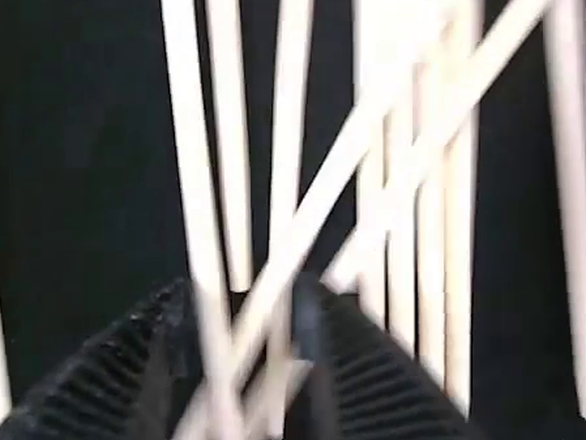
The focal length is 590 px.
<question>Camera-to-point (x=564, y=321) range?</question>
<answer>about 14.7cm</answer>
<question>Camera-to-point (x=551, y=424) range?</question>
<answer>about 15.5cm</answer>
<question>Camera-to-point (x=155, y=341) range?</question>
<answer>about 10.7cm</answer>
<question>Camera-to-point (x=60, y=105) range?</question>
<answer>about 11.8cm</answer>
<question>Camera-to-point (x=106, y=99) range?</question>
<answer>about 11.9cm</answer>
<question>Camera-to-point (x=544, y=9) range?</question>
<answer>about 12.3cm</answer>
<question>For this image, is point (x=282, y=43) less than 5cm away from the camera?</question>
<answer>no</answer>
